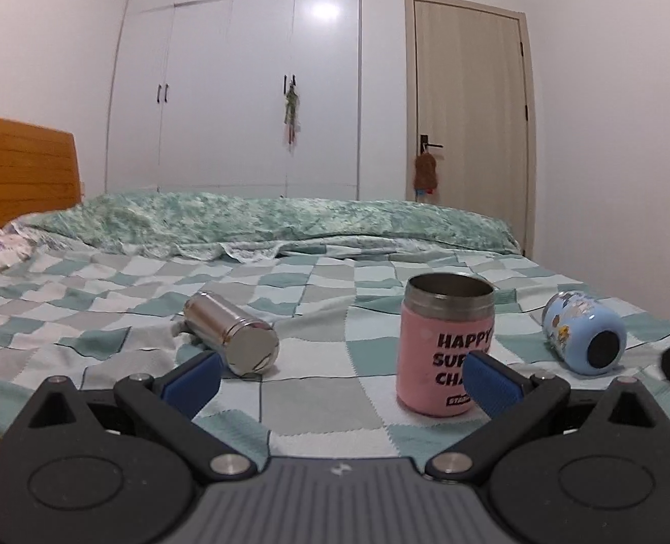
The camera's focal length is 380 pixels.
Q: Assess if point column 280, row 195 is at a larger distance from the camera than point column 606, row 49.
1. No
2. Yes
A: 2.
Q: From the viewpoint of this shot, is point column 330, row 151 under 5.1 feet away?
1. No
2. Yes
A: 1.
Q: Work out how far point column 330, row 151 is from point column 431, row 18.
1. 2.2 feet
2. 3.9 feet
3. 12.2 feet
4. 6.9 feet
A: 2.
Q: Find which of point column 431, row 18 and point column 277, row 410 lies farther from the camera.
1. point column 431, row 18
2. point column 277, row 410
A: 1.
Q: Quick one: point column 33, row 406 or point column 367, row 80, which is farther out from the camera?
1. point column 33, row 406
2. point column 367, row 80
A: 2.
